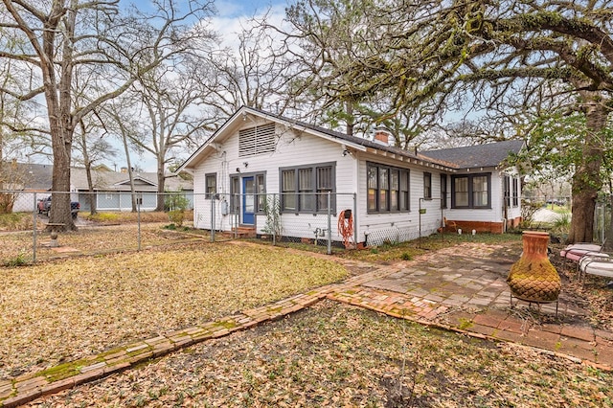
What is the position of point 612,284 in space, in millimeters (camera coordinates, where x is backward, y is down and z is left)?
(-5375, 1349, -5102)

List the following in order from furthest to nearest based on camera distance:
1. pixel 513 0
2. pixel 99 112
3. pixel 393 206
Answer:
1. pixel 99 112
2. pixel 393 206
3. pixel 513 0

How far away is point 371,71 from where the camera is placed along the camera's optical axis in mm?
6188

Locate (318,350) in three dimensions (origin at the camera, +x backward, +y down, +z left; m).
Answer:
(-3.24, 1.47, -0.12)

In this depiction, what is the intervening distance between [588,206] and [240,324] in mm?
10292

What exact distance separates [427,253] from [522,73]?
4.91 meters

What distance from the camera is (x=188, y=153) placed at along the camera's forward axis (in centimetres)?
2823

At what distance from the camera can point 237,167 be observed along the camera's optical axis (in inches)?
488

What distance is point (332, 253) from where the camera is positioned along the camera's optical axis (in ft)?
28.4

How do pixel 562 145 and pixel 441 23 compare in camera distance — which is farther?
pixel 562 145

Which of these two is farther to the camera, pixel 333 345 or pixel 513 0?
pixel 513 0

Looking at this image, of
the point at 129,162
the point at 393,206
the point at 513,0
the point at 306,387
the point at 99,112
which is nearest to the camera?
the point at 306,387

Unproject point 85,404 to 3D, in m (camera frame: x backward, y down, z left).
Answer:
(-2.39, 1.49, 1.64)

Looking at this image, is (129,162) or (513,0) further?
(129,162)

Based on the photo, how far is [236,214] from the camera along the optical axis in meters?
11.9

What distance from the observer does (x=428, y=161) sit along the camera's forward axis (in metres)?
11.8

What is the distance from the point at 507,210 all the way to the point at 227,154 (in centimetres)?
1227

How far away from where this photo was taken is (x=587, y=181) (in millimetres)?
7195

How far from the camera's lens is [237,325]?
3867mm

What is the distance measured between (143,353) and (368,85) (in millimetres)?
5420

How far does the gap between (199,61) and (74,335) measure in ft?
31.1

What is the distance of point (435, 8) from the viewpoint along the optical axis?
18.7ft

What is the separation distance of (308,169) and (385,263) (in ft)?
13.8
